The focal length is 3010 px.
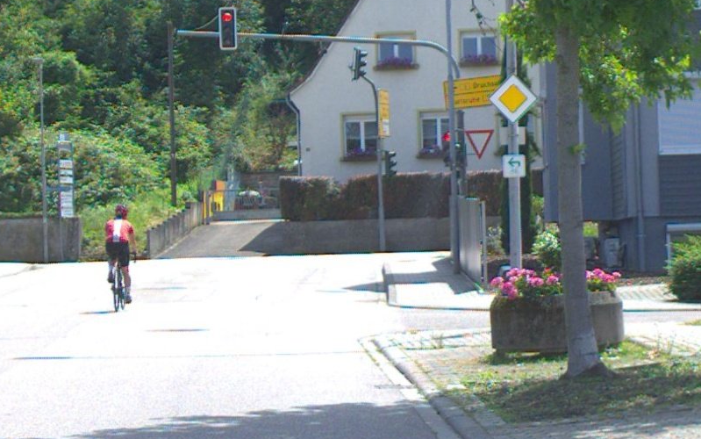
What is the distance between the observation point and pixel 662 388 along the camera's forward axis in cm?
2144

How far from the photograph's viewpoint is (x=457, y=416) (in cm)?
2132

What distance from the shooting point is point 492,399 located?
73.9ft

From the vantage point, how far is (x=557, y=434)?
62.7 feet

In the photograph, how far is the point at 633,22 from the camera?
21.9 metres

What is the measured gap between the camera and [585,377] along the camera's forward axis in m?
23.1
